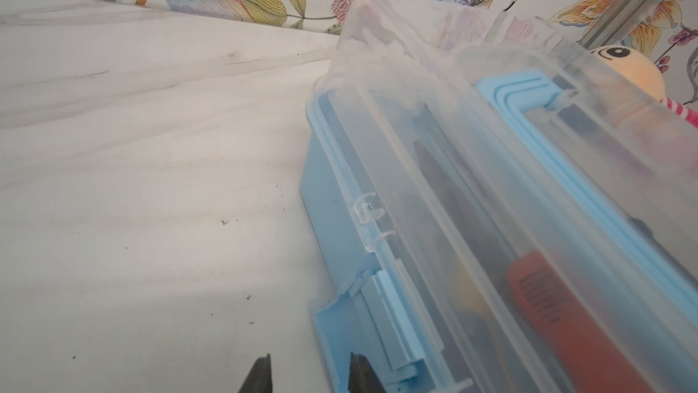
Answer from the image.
Prompt: Determine the left-right offset of the blue latch at (367, 316) from the fingertips. [m]
Response: Right by 0.023 m

Prompt: What distance is the blue latch at (367, 316) from the camera at in m?
Response: 0.116 m

